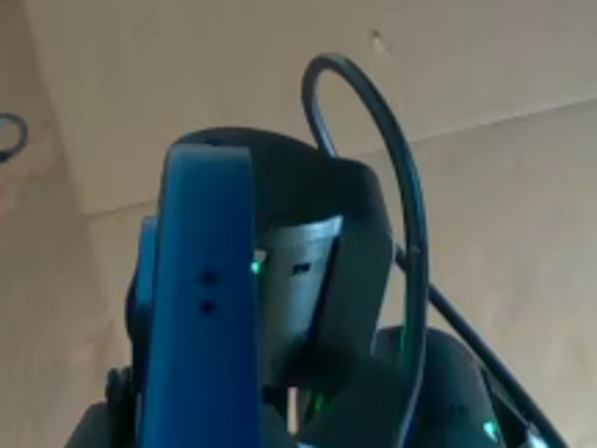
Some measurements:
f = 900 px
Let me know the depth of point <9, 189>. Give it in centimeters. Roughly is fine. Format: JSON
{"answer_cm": 80}

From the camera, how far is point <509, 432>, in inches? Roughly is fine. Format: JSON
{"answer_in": 14}

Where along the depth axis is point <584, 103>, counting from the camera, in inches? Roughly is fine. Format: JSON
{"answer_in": 36}

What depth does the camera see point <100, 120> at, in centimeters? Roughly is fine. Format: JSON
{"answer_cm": 97}

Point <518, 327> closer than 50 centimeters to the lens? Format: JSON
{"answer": false}

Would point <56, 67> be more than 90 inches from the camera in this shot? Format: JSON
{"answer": false}

